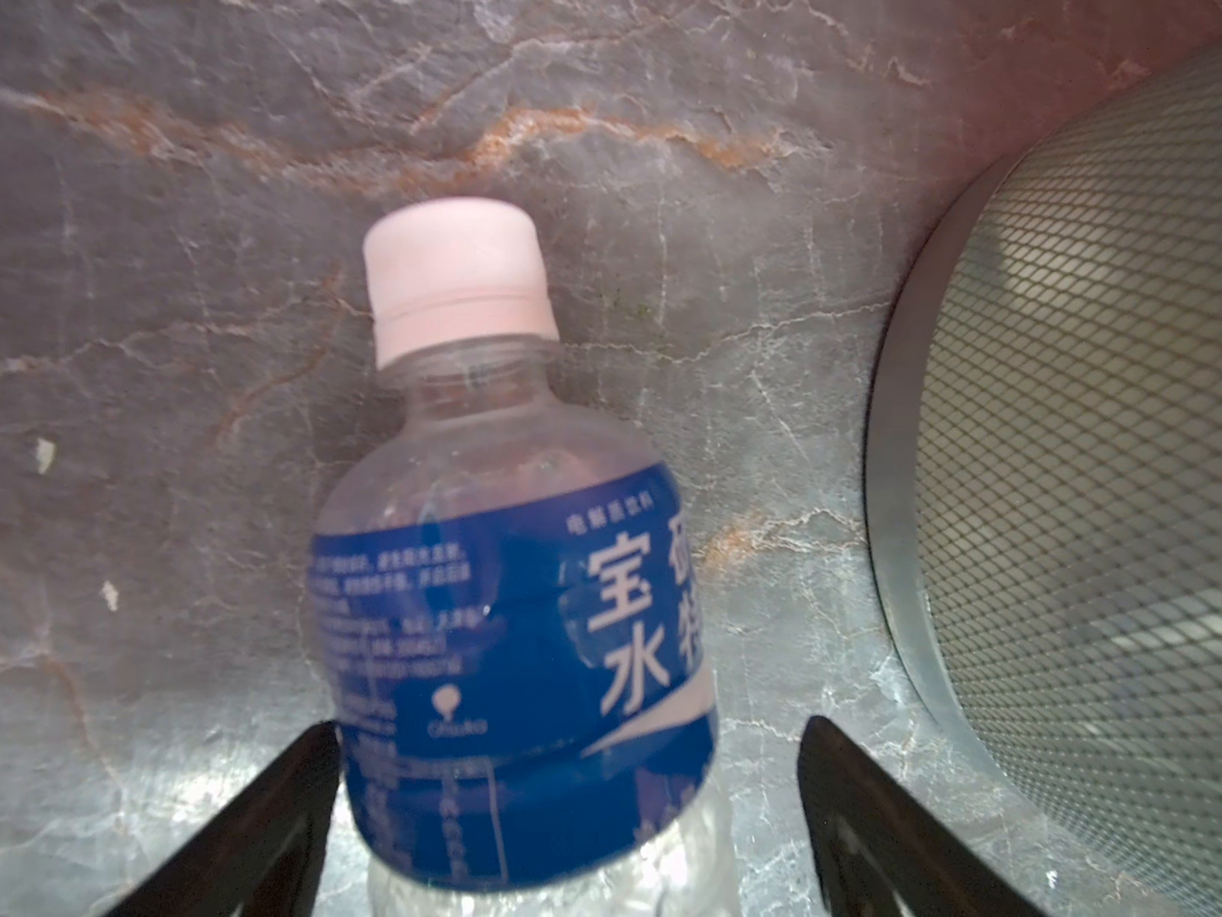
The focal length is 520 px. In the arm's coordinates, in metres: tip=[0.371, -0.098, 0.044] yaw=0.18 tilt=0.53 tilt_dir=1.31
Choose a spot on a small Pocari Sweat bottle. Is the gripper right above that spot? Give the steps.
Small Pocari Sweat bottle: pixel (505, 587)
Where the gripper would land: (564, 753)
Offset right in the image ~ -0.014 m
Offset up in the image ~ 0.036 m
Image right, in the arm's axes = (cos(yaw), sin(yaw)) = (cos(0.18), sin(0.18)) = (0.984, 0.179)
Image up, in the arm's axes = (-sin(yaw), cos(yaw)) = (-0.179, 0.984)
Move = offset right * image right + offset up * image up = -0.014 * (0.984, 0.179) + 0.036 * (-0.179, 0.984) = (-0.020, 0.033) m
New position = tip + move = (0.371, -0.098) + (-0.020, 0.033) = (0.351, -0.065) m
Distance to move = sqrt((-0.020)**2 + 0.033**2) = 0.039 m
Lined up (within 0.02 m)? 0.039 >= 0.02, so no
